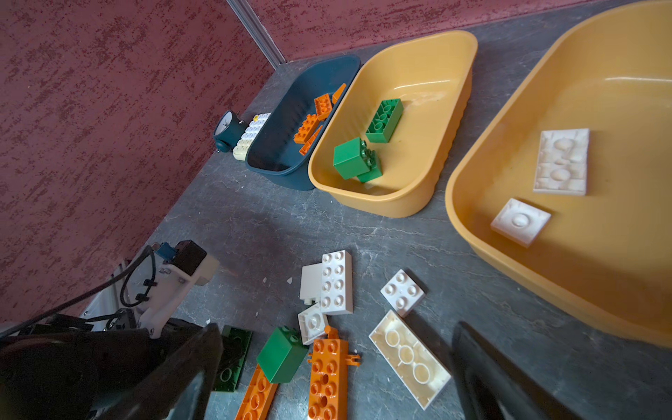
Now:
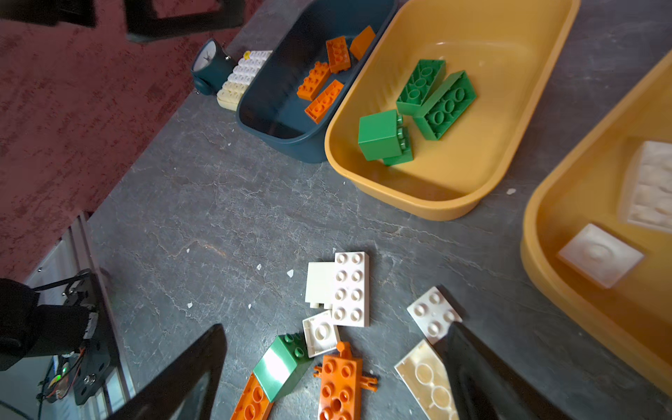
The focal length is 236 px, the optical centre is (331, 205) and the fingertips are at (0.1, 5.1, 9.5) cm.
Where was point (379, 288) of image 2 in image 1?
[360, 280]
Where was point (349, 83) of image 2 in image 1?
[326, 124]
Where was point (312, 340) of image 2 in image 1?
[306, 331]
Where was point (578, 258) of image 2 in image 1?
[507, 226]
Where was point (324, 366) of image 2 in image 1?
[314, 347]
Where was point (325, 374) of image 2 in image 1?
[315, 353]
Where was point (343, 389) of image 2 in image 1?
[329, 363]
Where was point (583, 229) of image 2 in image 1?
[507, 203]
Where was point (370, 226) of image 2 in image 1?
[351, 232]
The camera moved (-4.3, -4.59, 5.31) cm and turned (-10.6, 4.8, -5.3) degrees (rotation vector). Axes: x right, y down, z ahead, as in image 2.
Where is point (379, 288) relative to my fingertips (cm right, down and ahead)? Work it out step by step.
Match in image 1: (360, 280)
Lens distortion: small
Corrected for the turn = (360, 280) rotated by (10.6, -4.8, 5.3) degrees = (335, 235)
Parallax in y = 235 − 288 = -53 px
Pixels from centre = 235 − 205 = 30 px
Depth = (focal length × move down − pixels from centre × move ahead) ÷ parallax = (236 × (-4.59) − 30 × 5.31) ÷ (-53) = (-1083.24 − 159.3) ÷ (-53) = -1242.54 ÷ (-53) = 23.4 cm
Right of the camera ≈ 4.7 cm
Down from the camera ≈ 7.6 cm
From the fingertips = (right, down, depth) − fingertips = (4.7, 7.6, 23.4) − (0.1, 5.1, 9.5) = (4.6, 2.5, 13.9) cm
Would the fingertips close on that exact spot? no
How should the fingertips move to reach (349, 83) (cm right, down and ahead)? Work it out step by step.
Match in image 1: (326, 124)
Lens distortion: small
Corrected for the turn = (326, 124) rotated by (10.6, -4.8, 5.3) degrees = (315, 70)
Parallax in x = 315 − 349 = -34 px
Pixels from centre = 315 − 331 = -16 px
Depth = (focal length × move right − pixels from centre × move ahead) ÷ parallax = (236 × (-4.3) − (-16) × 5.31) ÷ (-34) = (-1014.8 − (-84.96)) ÷ (-34) = -929.84 ÷ (-34) = 27.3 cm
Right of the camera ≈ 2.1 cm
Down from the camera ≈ -13.1 cm
From the fingertips = (right, down, depth) − fingertips = (2.1, -13.1, 27.3) − (0.1, 5.1, 9.5) = (2.0, -18.2, 17.8) cm
Would the fingertips close on that exact spot? no
